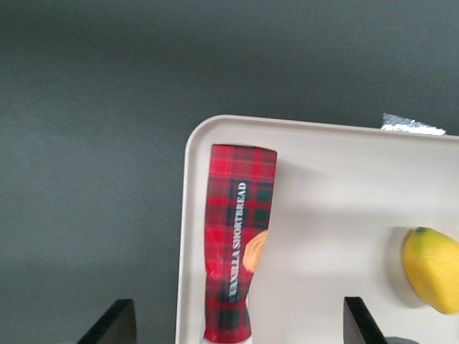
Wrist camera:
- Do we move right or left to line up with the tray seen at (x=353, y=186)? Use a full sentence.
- For alignment with the tray, the direction of travel is right.
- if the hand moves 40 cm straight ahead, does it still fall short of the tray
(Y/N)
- N
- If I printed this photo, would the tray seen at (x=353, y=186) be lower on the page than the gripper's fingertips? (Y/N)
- N.
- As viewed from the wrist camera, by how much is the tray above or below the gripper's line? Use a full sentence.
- To line the gripper up with the tray in its own frame, it must move 2.3 cm up.
